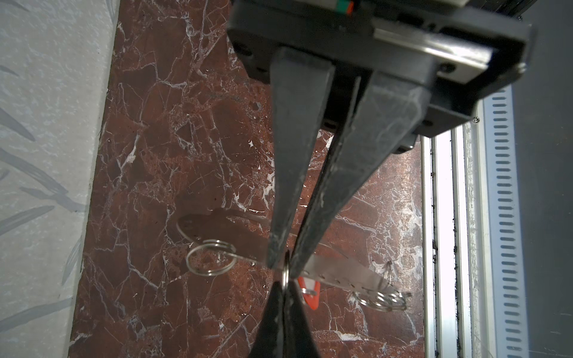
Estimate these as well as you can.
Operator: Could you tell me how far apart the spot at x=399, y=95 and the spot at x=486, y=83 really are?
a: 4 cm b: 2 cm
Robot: a
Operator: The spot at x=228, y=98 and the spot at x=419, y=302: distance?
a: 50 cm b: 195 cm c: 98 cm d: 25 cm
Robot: a
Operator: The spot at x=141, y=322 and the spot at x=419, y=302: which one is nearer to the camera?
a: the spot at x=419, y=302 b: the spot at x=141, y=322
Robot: a
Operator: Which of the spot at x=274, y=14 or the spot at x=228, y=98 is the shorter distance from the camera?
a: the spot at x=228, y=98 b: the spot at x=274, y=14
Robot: b
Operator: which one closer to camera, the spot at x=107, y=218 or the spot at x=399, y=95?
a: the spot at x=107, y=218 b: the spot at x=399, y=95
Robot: b
